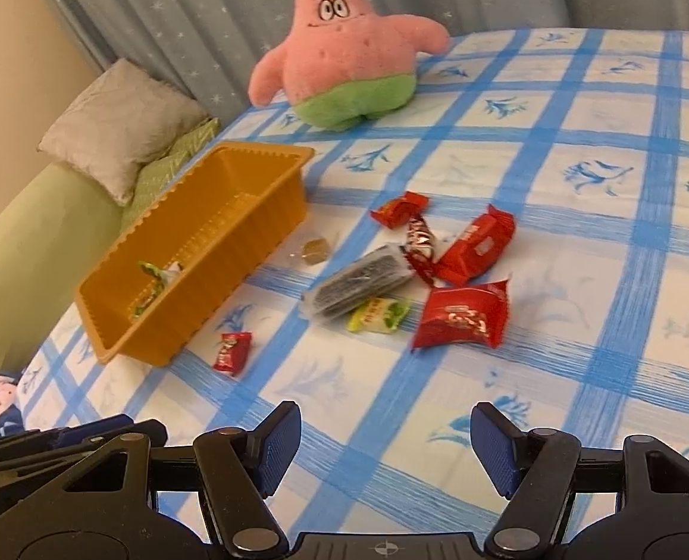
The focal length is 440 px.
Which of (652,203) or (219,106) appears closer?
(652,203)

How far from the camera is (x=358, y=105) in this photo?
49.6 centimetres

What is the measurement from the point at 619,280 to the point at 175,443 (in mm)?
346

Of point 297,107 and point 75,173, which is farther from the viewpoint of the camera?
point 75,173

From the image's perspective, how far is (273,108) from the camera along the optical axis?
746mm

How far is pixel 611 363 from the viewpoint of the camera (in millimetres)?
212

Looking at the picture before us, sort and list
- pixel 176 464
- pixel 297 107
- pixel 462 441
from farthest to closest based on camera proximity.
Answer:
pixel 297 107 > pixel 462 441 > pixel 176 464

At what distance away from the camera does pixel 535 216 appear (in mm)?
310

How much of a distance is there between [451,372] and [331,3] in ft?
1.457

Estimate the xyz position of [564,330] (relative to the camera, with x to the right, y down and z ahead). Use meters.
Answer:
(0.131, 0.029, 0.241)

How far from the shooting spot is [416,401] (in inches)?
10.14

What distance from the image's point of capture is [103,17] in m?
1.176

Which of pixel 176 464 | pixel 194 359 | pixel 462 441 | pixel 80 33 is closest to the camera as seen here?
pixel 176 464

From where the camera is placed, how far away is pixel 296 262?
0.407m

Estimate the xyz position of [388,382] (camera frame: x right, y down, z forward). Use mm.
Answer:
(28, 65, 276)

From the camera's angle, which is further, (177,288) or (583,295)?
(177,288)

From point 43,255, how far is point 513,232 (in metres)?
1.388

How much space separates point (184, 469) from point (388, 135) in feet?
1.530

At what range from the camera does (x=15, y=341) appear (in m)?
1.113

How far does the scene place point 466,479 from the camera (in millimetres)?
211

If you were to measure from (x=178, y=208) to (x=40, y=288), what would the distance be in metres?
1.001

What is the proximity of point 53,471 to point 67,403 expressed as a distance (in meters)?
0.365

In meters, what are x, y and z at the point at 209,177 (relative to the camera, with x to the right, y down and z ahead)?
(-0.174, -0.132, 0.541)
